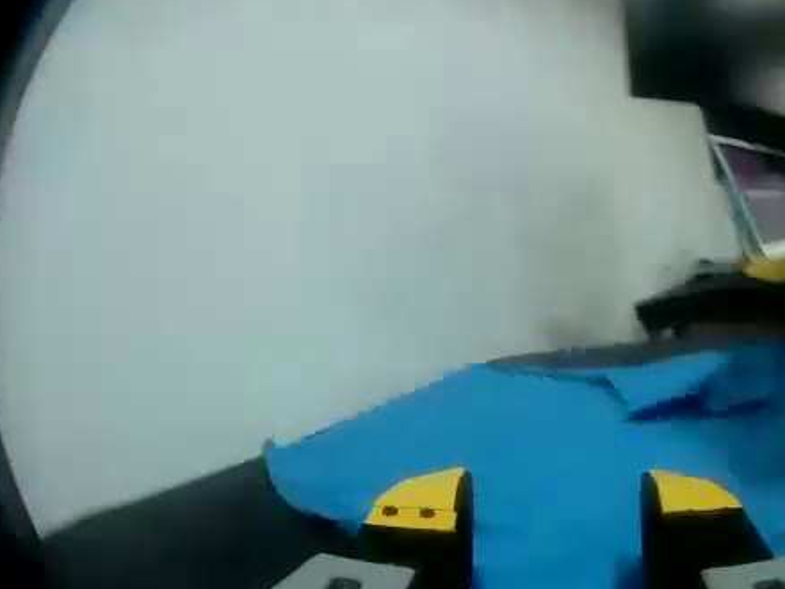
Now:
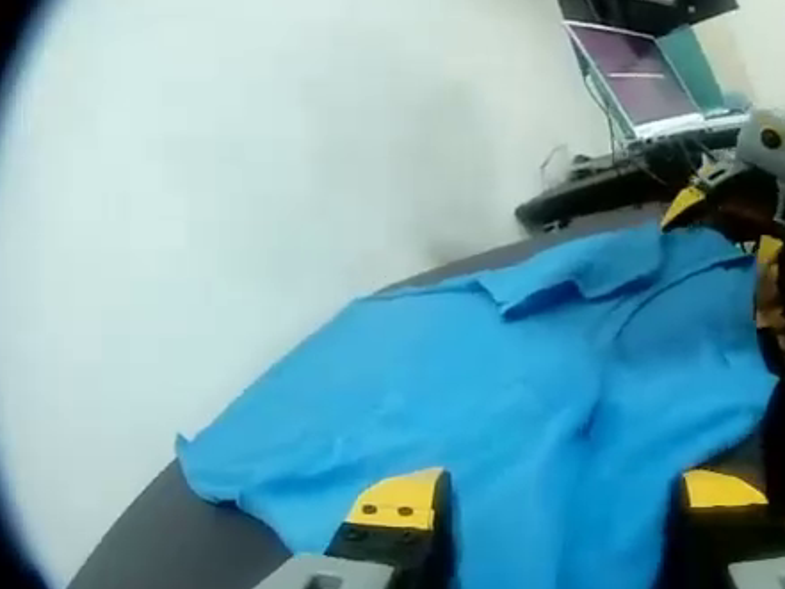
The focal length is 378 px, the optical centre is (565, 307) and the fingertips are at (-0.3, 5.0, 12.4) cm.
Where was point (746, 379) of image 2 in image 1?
out of view
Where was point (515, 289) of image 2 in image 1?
[642, 392]
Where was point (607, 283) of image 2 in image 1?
[729, 401]
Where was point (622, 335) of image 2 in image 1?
[733, 450]
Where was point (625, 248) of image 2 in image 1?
[747, 367]
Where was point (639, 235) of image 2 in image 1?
[759, 355]
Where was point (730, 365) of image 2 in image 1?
out of view
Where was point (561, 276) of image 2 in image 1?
[688, 388]
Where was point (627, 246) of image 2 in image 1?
[748, 365]
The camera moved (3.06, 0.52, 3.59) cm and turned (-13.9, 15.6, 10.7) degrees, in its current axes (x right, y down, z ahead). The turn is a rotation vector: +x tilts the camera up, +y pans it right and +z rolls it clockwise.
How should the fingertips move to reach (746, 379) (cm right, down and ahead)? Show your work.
In image 1: out of view, so can't triangulate
Depth ≈ 15.5 cm
Right of the camera ≈ 8.2 cm
Down from the camera ≈ 3.3 cm
From the fingertips = (right, down, depth) - fingertips = (8.2, 3.3, 15.5) - (-0.3, 5.0, 12.4) = (8.5, -1.7, 3.1) cm
Between the fingers? no
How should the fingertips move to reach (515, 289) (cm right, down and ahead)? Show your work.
In image 1: (642, 392)
Lens distortion: too large to triangulate
Depth ≈ 34.3 cm
Right of the camera = (x - centre x) · depth / focal length = (515 - 565) · 34.3 / 378 = -4.5 cm
Down from the camera = (y - centre y) · depth / focal length = (289 - 307) · 34.3 / 378 = -1.6 cm
From the fingertips = (right, down, depth) - fingertips = (-4.5, -1.6, 34.3) - (-0.3, 5.0, 12.4) = (-4.2, -6.6, 21.9) cm
Between the fingers? no
